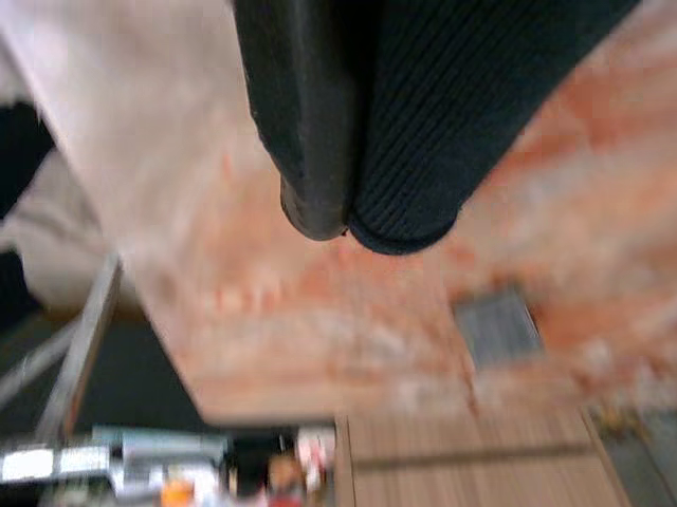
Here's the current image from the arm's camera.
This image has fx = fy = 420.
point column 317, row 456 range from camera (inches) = 41.3
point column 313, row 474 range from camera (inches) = 41.0
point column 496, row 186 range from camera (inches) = 9.2
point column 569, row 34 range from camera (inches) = 2.5
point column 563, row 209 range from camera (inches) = 10.0
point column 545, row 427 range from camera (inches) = 35.3
